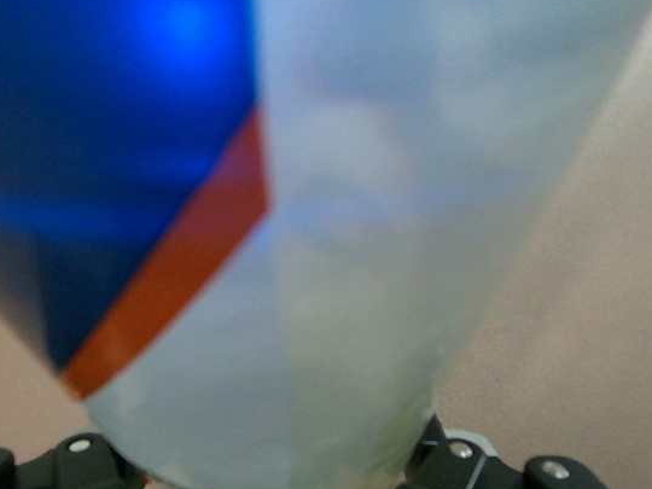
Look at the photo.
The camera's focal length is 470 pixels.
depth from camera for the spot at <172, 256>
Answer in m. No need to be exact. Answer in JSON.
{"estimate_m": 0.17}
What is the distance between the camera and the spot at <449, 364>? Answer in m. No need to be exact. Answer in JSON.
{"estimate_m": 0.23}
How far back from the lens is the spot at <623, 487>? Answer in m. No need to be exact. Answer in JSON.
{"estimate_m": 0.20}
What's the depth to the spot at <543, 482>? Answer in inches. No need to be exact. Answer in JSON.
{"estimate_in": 4}
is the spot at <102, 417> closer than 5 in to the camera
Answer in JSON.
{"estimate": false}
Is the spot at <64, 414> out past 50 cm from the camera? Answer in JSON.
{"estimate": false}
